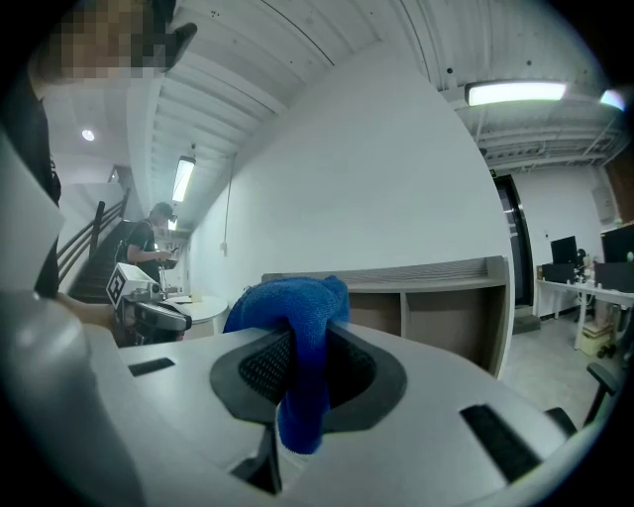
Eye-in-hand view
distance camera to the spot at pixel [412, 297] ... 40.8 centimetres
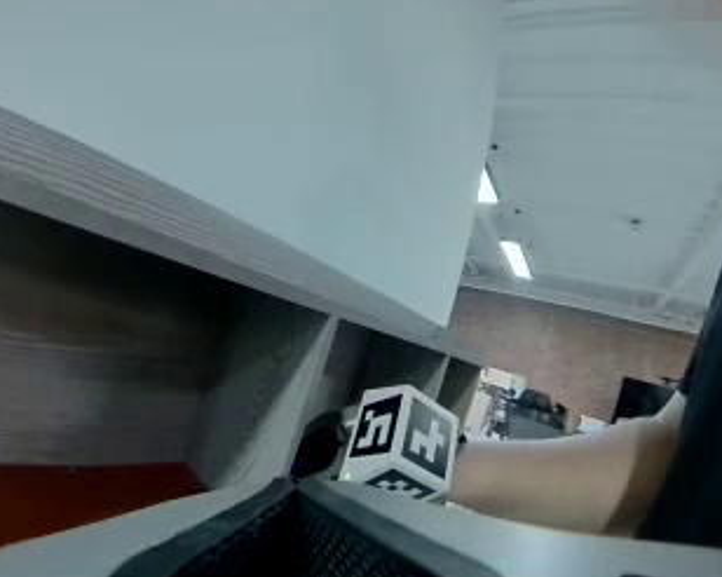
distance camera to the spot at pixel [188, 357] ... 31.9 centimetres
